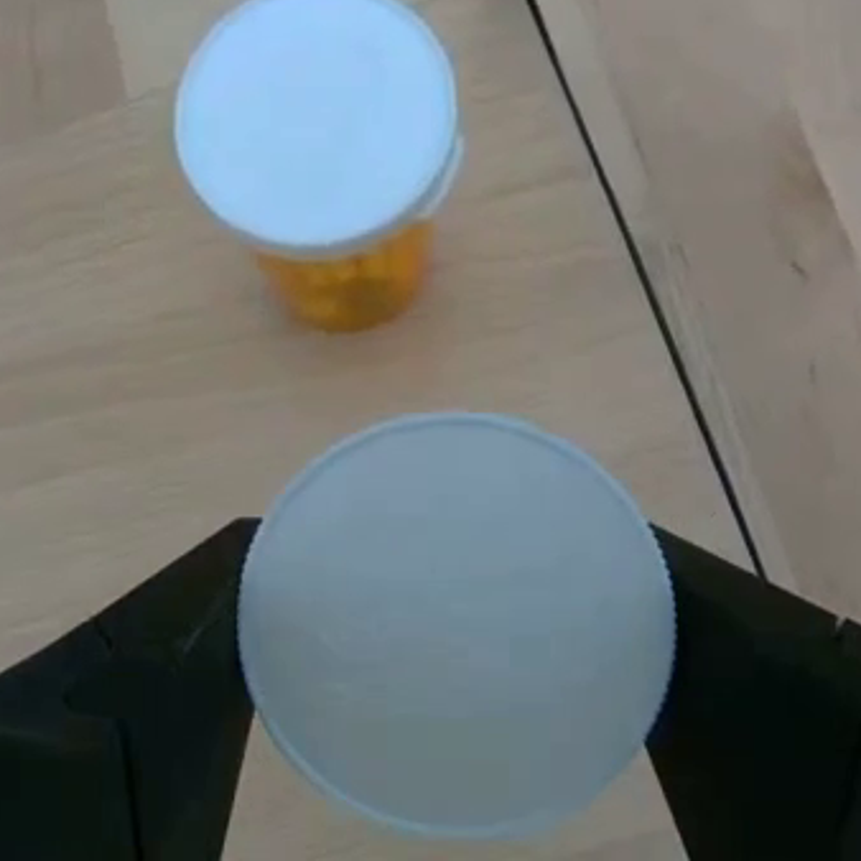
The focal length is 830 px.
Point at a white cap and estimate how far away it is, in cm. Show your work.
Position in the image: (314, 95)
Opposite edges: (189, 181), (444, 54)
Apparent size = sqrt((444 - 189)^2 + (181 - 54)^2) = 285 px
True size: about 4.5 cm
Depth = focal length * true size / apparent size = 830 * 4.5 / 285 = 13.1 cm
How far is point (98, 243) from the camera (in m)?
0.200
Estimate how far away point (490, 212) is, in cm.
19.4
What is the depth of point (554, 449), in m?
0.089
